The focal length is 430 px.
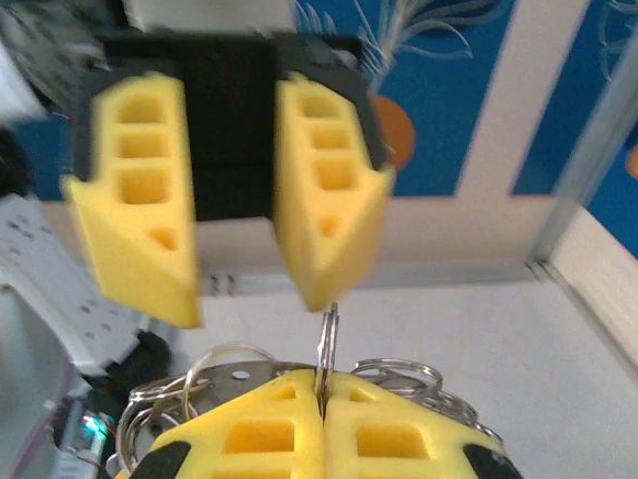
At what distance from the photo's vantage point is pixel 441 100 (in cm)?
68.2

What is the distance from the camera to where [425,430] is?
0.068 meters

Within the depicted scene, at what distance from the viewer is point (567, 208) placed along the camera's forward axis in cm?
84.2

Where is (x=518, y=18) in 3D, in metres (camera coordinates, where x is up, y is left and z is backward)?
(0.320, -0.289, -0.617)

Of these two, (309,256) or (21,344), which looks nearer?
(309,256)

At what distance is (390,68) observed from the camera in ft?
2.094

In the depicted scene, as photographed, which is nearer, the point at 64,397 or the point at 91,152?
the point at 91,152

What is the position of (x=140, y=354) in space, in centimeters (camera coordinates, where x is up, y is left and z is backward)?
(-12.8, 20.0, -48.0)

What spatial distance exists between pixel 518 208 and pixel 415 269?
236mm

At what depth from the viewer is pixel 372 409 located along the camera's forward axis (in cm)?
7.4

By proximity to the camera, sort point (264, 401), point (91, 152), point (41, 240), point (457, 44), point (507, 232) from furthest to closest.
point (507, 232), point (457, 44), point (41, 240), point (91, 152), point (264, 401)

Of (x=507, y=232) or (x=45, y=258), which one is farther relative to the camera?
(x=507, y=232)

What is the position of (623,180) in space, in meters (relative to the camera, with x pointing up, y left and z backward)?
(0.101, -0.523, -0.733)

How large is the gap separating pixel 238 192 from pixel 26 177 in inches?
13.42

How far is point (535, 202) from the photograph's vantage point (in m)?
0.847

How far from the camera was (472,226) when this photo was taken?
2.847 feet

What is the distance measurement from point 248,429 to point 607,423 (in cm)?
73.3

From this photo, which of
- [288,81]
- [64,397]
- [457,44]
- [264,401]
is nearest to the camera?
[264,401]

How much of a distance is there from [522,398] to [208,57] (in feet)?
2.214

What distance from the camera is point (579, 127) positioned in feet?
2.456

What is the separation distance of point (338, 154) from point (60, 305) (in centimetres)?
41.3

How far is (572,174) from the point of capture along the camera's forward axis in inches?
31.64

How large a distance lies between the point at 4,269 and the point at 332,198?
41.2cm
